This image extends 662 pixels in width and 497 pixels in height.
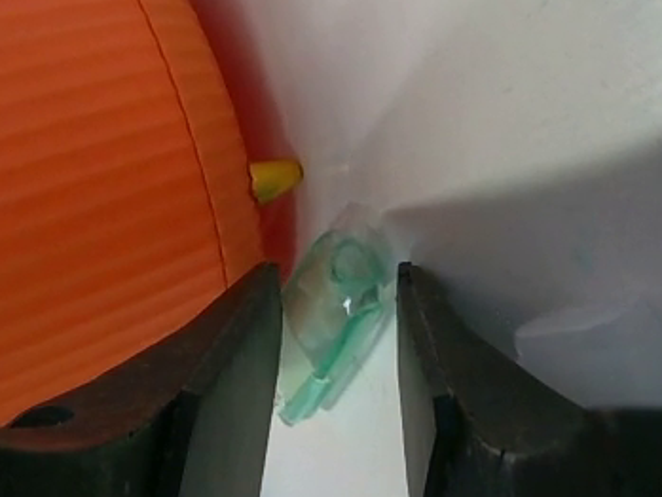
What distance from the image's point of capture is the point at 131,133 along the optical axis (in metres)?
0.15

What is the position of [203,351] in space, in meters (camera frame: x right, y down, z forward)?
(-0.016, 0.013, 0.099)

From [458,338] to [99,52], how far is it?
3.69 inches

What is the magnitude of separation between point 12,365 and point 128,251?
3.0 cm

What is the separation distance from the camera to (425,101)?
0.411ft

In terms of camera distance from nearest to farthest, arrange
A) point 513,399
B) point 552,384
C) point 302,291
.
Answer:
point 513,399, point 552,384, point 302,291

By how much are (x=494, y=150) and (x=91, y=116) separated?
79 mm

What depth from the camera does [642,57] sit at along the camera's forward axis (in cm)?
8.5

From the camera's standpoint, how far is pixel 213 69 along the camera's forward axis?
0.534ft

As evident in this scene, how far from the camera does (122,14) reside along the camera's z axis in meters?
0.15

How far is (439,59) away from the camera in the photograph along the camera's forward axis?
0.388 ft

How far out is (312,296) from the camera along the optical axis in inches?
6.63

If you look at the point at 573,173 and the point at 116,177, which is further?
the point at 116,177

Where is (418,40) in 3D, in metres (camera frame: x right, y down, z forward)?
(0.014, -0.035, 0.121)

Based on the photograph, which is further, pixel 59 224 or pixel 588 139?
pixel 59 224

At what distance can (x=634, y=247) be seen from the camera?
9.7cm

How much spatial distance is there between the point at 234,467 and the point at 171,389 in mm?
21
